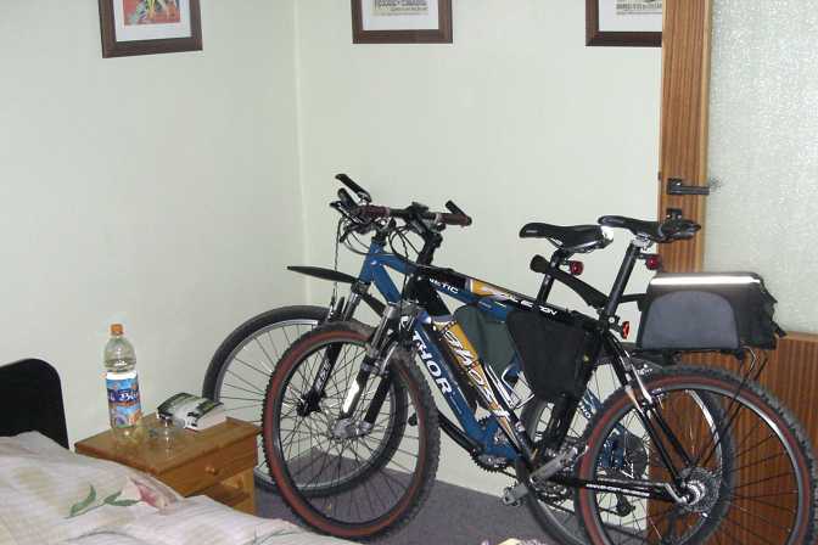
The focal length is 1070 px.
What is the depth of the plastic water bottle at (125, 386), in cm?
289.9
